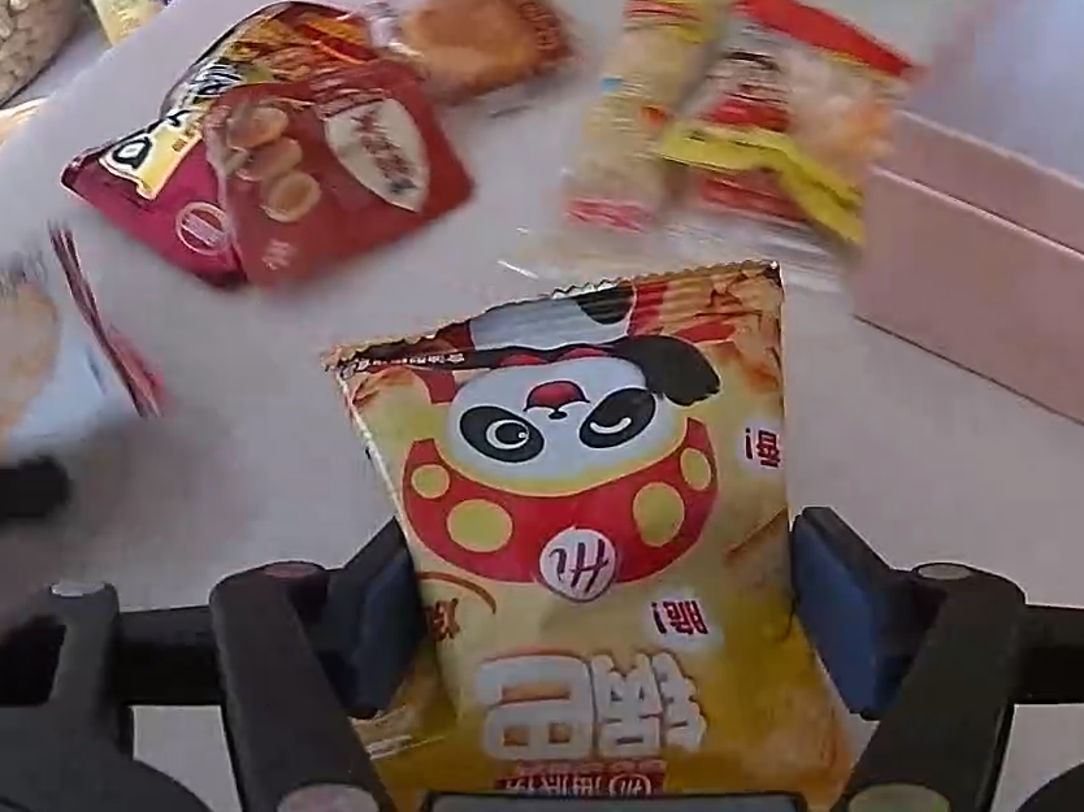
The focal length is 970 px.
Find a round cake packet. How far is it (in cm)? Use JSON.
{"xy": [485, 38], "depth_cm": 30.7}
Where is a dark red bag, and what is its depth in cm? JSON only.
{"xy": [290, 174], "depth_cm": 27.2}
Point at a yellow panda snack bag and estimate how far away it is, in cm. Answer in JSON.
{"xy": [589, 460], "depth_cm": 11.2}
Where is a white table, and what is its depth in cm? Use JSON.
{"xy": [290, 434], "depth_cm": 23.5}
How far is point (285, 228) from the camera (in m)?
0.27
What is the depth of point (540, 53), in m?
0.30
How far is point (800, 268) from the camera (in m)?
0.26
